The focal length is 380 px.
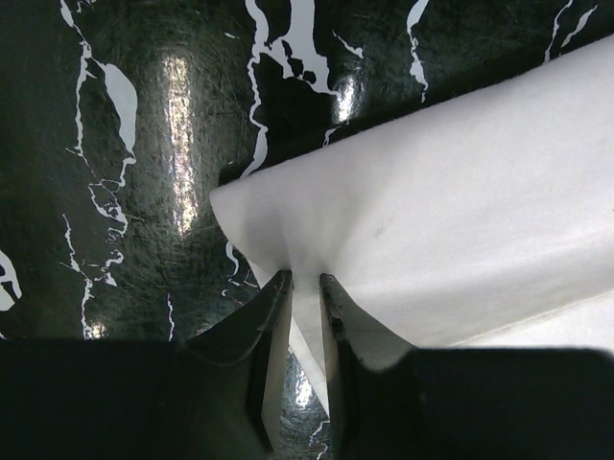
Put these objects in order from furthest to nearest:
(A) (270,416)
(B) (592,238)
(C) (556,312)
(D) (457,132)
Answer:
(C) (556,312), (B) (592,238), (D) (457,132), (A) (270,416)

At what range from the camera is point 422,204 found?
0.135 meters

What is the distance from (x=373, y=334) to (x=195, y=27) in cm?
9.7

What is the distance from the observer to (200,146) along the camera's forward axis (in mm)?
123

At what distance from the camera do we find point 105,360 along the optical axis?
3.2 cm

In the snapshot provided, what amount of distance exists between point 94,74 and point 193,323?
4.04 inches

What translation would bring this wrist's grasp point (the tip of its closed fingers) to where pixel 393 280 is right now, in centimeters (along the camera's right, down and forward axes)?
(3.7, 0.0, 0.4)

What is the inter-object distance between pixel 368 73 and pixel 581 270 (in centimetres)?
11.9

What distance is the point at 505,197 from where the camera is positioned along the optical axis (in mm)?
134

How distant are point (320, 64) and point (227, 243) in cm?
7.2

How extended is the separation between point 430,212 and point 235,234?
7.2cm

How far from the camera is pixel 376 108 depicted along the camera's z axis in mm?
121

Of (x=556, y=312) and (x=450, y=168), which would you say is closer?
(x=450, y=168)

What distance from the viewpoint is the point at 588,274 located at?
0.502 ft

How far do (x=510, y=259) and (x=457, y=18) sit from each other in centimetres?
9.1

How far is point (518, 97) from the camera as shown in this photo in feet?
0.386

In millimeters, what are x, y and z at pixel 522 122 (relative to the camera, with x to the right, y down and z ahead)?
(70, -36, 121)

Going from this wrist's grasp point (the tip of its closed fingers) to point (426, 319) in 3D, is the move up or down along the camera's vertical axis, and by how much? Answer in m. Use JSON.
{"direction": "down", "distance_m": 0.019}

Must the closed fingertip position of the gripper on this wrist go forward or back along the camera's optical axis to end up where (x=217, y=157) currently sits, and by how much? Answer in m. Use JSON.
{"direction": "back", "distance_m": 0.023}

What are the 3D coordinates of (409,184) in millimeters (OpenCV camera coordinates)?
(35, -17, 131)

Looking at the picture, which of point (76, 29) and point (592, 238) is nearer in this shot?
point (76, 29)

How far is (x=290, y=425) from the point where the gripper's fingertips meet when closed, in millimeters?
105

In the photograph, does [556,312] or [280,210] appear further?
[556,312]

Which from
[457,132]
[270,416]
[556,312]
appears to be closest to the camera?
[270,416]

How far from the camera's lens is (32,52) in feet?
0.350

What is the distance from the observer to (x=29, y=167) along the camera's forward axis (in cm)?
12.3

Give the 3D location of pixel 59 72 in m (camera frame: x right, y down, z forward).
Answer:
(-0.074, -0.048, 0.110)
